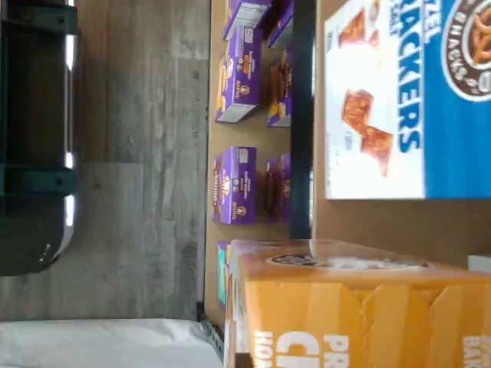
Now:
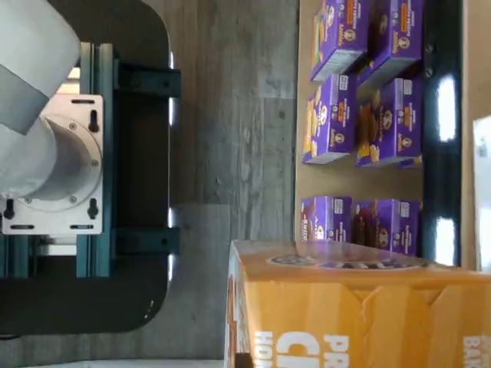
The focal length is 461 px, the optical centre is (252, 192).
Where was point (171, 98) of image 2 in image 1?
[67, 36]
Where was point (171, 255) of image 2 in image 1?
[69, 200]
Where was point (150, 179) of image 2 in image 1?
[45, 119]
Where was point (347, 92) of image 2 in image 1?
[252, 45]
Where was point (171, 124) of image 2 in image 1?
[69, 65]
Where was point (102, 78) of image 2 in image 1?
out of view
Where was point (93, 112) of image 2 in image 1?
out of view
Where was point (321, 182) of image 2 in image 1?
[234, 141]
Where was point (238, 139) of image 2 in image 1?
[152, 98]
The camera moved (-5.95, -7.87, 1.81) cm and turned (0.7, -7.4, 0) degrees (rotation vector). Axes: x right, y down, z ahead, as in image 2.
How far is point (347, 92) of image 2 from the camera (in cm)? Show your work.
Same point in image 1: (252, 45)
Lens distortion: small
Without the rotation = (252, 45) rotated by (-0.7, 7.4, 0) degrees = (312, 50)
Parallax in y = 50 − 92 = -42 px
Pixels from centre = 50 − 192 = -142 px
Depth = (focal length × move down − pixels from centre × move ahead) / parallax = (461 × (-7.87) − (-142) × 1.81) / (-42) = (-3628.07 − (-257.02)) / (-42) = -3371.05 / (-42) = 80.3 cm
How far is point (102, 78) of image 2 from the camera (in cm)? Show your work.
Same point in image 1: out of view, so can't triangulate
Estimated depth ≈ 64.5 cm
